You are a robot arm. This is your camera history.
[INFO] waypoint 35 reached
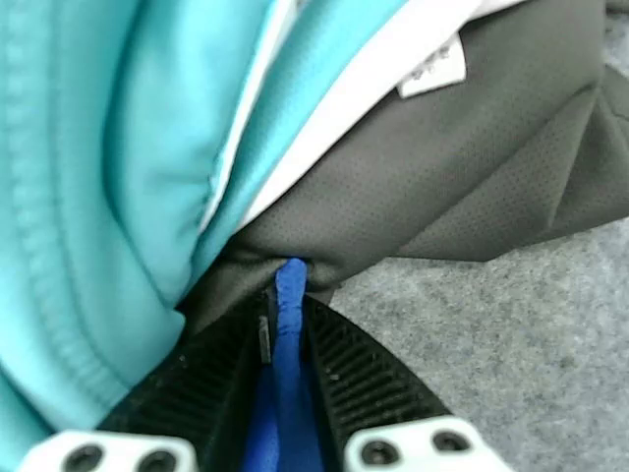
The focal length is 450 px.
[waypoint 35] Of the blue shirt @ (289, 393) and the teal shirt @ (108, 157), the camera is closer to the teal shirt.
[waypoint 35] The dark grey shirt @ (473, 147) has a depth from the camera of 9 centimetres.
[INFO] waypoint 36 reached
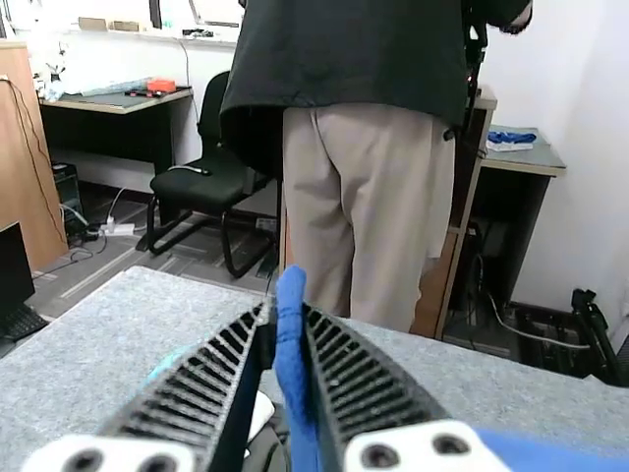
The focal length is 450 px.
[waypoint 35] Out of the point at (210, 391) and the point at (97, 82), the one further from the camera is the point at (210, 391).
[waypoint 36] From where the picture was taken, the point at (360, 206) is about 82 centimetres away.
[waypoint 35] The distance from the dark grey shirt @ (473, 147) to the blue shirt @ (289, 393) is 7 centimetres.
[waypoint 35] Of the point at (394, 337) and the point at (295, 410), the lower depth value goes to the point at (295, 410).
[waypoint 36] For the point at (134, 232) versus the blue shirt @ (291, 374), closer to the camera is the blue shirt @ (291, 374).
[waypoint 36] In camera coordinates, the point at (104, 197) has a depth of 272 centimetres.
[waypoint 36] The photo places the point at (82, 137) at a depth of 241 centimetres.
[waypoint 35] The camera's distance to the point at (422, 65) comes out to 9 centimetres.
